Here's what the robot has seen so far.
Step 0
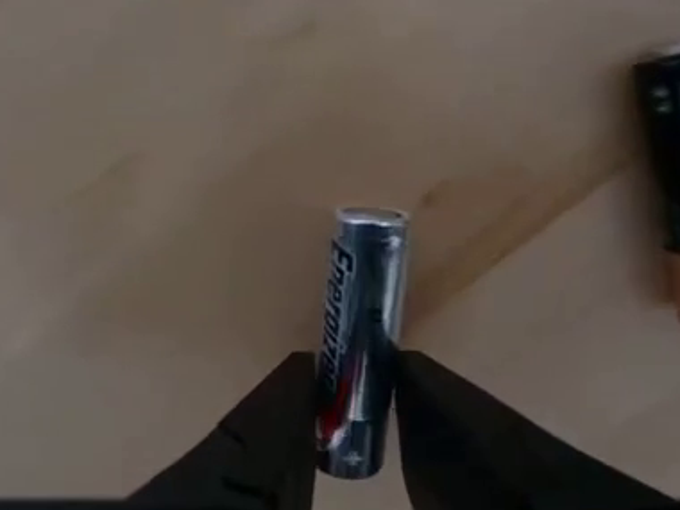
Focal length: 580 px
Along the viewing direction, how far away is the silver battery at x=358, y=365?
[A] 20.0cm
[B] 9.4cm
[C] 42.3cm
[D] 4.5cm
[B] 9.4cm
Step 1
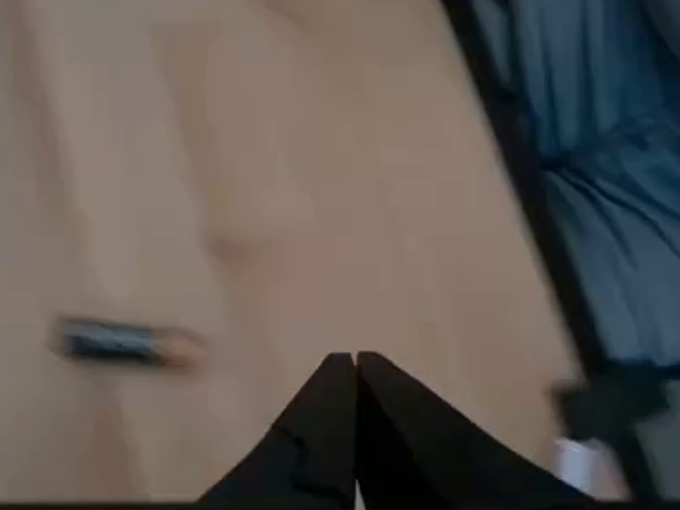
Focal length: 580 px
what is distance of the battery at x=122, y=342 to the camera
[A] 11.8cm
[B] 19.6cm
[B] 19.6cm
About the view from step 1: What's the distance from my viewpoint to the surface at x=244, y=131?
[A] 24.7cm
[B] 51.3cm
[A] 24.7cm
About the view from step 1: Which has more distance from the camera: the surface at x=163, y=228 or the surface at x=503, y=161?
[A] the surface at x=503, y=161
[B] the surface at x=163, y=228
[A] the surface at x=503, y=161
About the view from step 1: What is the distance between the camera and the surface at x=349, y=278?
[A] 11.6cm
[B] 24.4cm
[B] 24.4cm
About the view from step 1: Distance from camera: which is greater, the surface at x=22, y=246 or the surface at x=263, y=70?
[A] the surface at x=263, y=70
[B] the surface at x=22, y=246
[A] the surface at x=263, y=70
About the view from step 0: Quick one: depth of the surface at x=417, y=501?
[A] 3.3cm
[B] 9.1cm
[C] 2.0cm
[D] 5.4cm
[B] 9.1cm
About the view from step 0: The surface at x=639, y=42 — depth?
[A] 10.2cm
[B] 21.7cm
[A] 10.2cm
